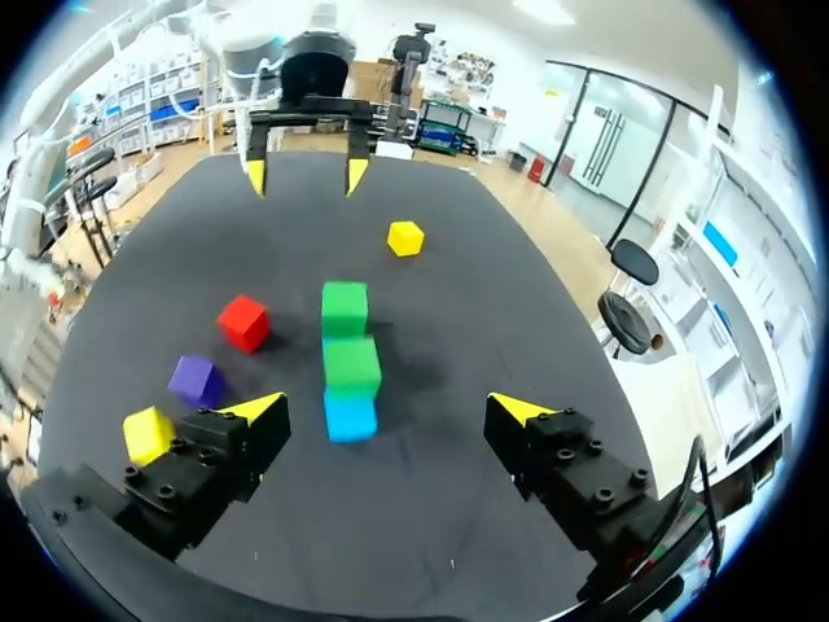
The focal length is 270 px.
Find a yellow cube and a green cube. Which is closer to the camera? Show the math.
Yellow cube: at (407, 236), depth ≈ 31.0 cm
Green cube: at (343, 298), depth ≈ 18.5 cm
Depths: 18.5 < 31.0
Closer to the camera: green cube
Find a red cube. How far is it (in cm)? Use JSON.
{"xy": [242, 320], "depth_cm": 18.7}
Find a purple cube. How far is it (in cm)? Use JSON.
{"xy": [197, 382], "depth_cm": 14.3}
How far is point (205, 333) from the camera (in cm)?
20.1
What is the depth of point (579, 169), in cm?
319.9
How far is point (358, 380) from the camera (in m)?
0.146
